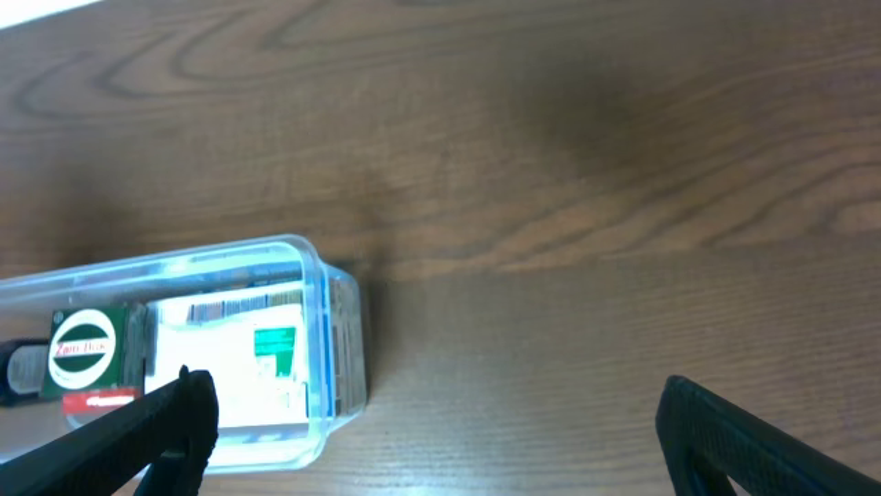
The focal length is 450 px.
the container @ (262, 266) depth along approach from fingertips: 20.1 centimetres
distance from fingertips to the dark bottle: 41.1 centimetres
left or right from the jaws to the container: left
